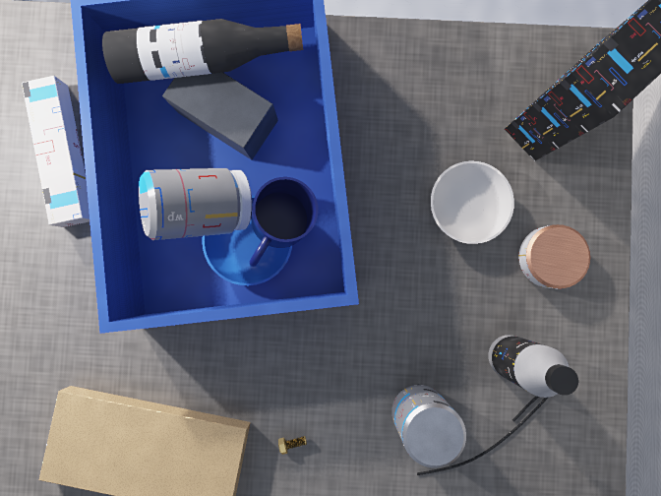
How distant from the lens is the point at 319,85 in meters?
0.724

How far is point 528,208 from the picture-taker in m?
0.718

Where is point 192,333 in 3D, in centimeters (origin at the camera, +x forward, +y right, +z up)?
(70.8, -19.1, -11.7)

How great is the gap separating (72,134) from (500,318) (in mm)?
642

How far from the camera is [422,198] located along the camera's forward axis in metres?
0.719

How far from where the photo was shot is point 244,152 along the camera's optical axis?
2.229ft

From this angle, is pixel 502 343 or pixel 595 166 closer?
pixel 502 343

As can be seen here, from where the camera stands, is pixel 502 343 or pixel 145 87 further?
pixel 145 87

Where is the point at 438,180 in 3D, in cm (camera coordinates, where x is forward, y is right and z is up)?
(69.0, 14.4, 9.0)

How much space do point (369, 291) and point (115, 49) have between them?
1.430 feet

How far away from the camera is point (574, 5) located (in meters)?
1.494

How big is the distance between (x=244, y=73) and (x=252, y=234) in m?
0.229

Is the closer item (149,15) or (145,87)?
(149,15)

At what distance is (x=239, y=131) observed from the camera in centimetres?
64.8

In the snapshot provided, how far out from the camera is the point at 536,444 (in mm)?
701

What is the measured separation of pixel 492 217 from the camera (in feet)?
2.323

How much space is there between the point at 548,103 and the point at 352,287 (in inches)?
12.18

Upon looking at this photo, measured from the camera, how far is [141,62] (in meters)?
0.600

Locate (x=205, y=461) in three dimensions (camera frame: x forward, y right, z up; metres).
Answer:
(0.666, -0.163, -0.277)

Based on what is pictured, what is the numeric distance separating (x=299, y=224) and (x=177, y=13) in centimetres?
30.9

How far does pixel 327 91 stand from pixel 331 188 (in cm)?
15.1
